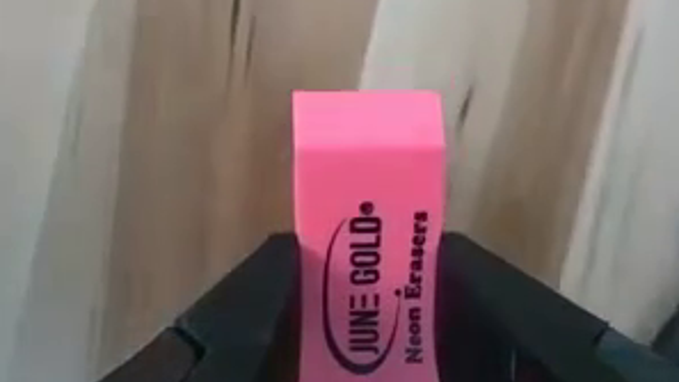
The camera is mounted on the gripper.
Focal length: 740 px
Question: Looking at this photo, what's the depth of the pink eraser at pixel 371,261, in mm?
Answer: 103 mm.

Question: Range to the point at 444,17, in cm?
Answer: About 12.5 cm from the camera.

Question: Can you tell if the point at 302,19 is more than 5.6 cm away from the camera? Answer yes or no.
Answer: yes

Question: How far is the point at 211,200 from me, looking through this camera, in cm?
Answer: Close to 12.0 cm.

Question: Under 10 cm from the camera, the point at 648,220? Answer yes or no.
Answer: no

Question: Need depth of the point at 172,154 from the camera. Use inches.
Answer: The depth is 4.7 in.

